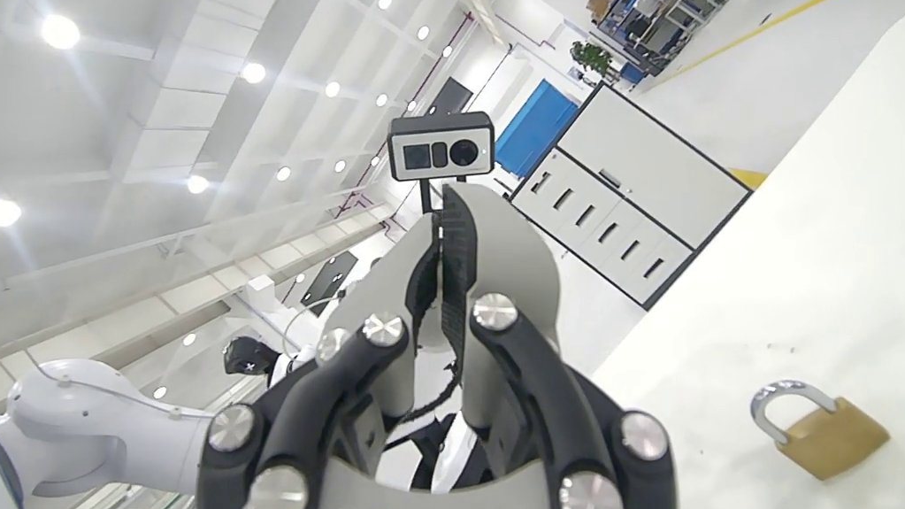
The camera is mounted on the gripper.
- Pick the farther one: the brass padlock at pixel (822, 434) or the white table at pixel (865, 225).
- The white table is the farther one.
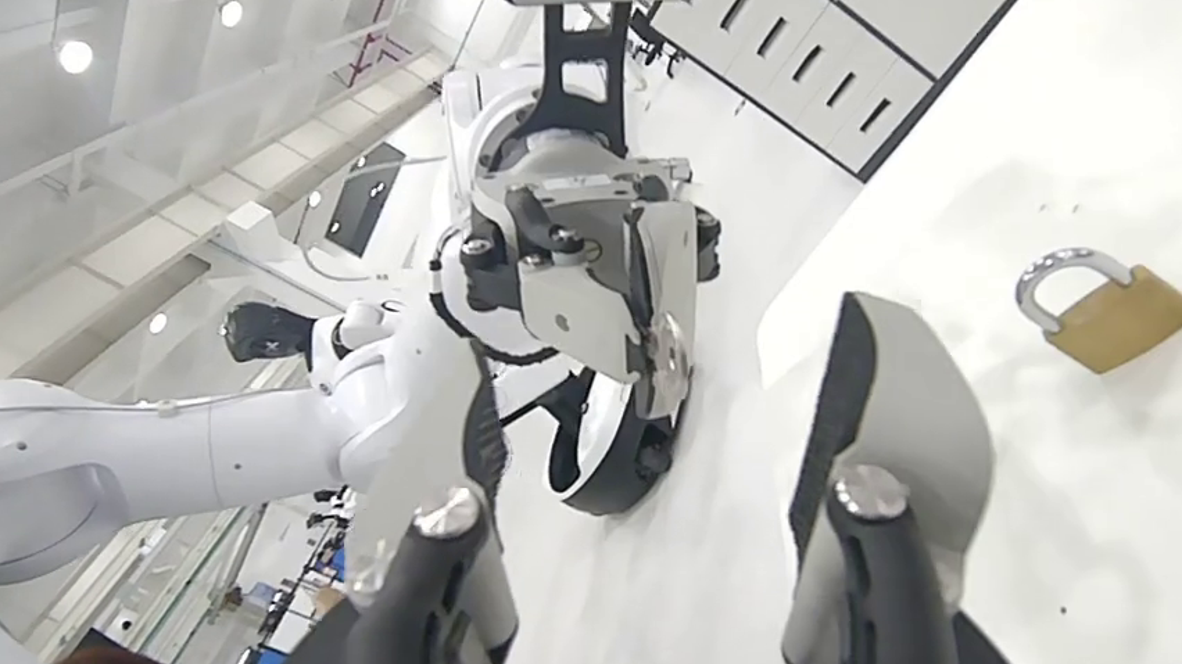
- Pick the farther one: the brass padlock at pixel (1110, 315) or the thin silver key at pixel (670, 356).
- The brass padlock is the farther one.
